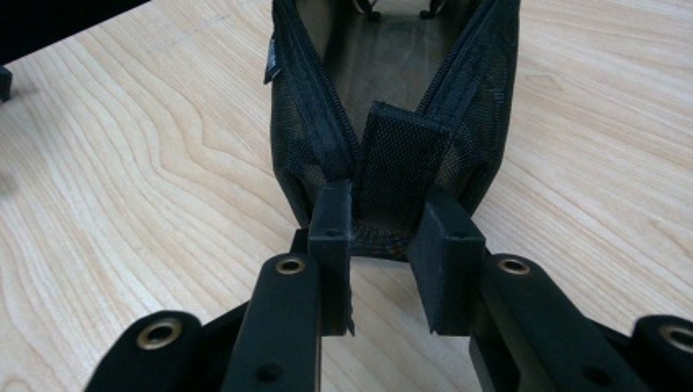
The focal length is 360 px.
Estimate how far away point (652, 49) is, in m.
0.212
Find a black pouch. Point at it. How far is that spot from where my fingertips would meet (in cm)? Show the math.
Where the fingertips would meet: pixel (374, 216), depth ≈ 11.2 cm
Black pouch: pixel (393, 82), depth ≈ 21.6 cm
Ahead = object depth − fingertip depth = 21.6 − 11.2 = 10.4 cm
Right of the fingertips ≈ 2.0 cm
Down from the fingertips ≈ -7.5 cm
Straight-line distance = √(ahead² + right² + down²) = √(10.4² + 2.0² + (-7.5)²) = 13.0 cm
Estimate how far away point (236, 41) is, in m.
0.262
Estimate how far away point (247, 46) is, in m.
0.256
